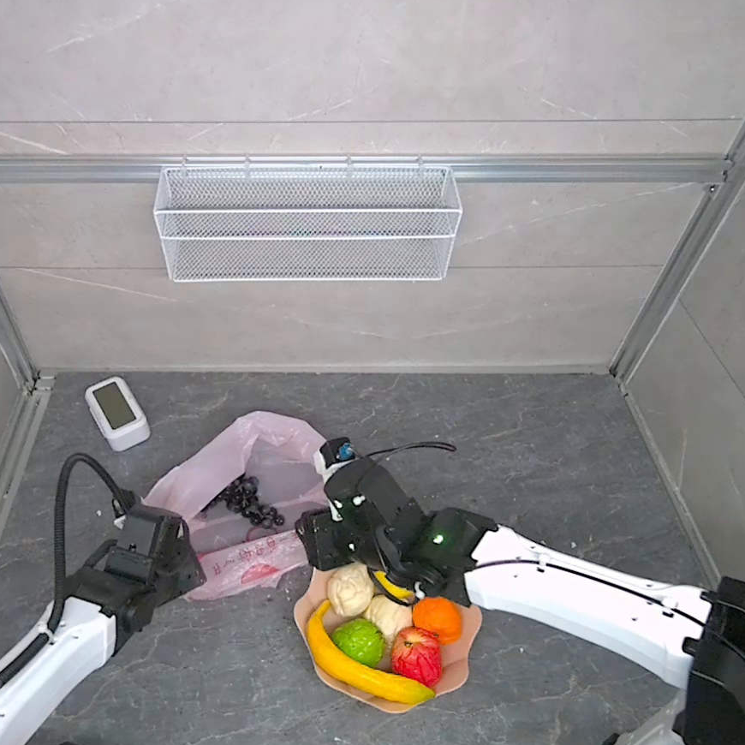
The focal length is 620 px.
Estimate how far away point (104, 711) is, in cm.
83.2
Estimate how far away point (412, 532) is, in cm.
61.0
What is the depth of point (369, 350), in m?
1.234
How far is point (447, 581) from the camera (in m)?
0.572
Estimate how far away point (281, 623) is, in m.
0.910
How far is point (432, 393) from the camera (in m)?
1.200
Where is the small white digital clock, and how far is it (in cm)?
(113, 406), 112.5 cm
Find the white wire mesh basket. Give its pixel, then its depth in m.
(205, 232), 0.901 m
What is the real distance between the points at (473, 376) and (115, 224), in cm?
71.4
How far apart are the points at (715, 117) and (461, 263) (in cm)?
40.0
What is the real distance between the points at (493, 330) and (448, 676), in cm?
66.2
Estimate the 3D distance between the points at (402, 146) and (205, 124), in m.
0.291
